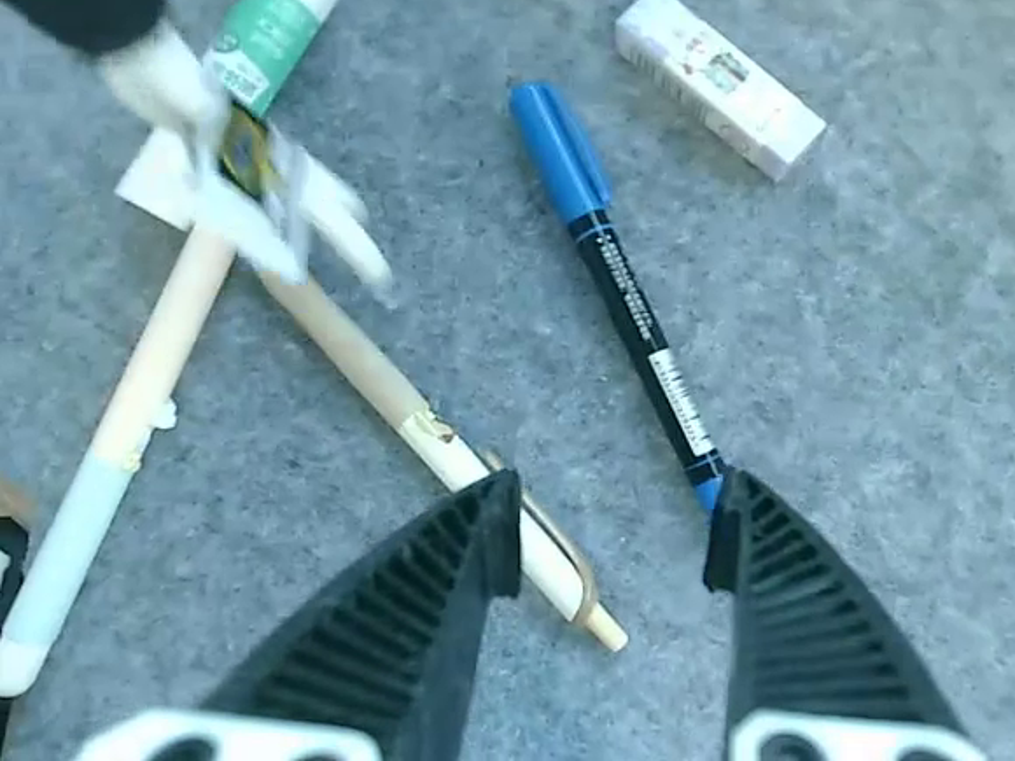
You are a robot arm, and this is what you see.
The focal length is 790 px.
For the quickest grab of the small white eraser box at x=662, y=39, should the gripper parked at the right or left edge of the picture be used?
(A) right (B) left
-> (A)
Taking x to grow rightward, would the offset dx = x_centre - x_object for the small white eraser box at x=662, y=39 be positive or negative?
(A) positive (B) negative
-> (B)
